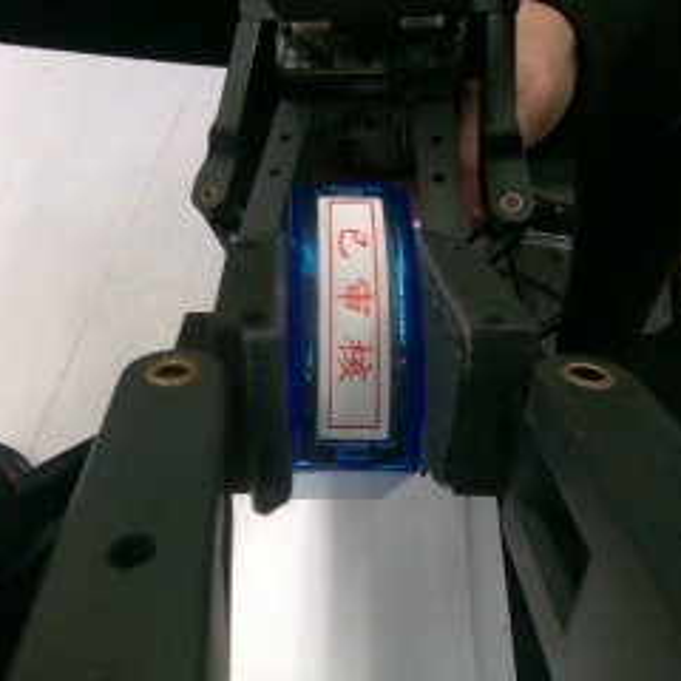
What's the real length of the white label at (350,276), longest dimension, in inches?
2 inches
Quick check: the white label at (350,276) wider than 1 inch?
no
